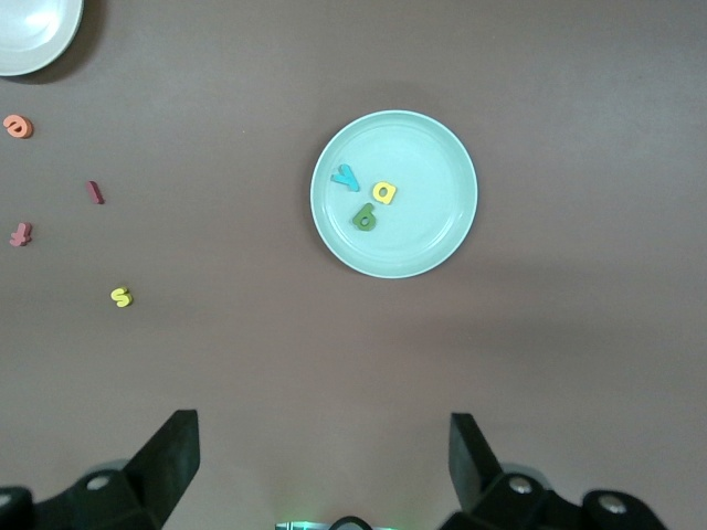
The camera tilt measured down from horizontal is 75°.
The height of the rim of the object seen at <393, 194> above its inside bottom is 0.021 m.
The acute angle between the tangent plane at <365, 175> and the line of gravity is 88°.
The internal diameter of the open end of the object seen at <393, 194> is 0.187 m.
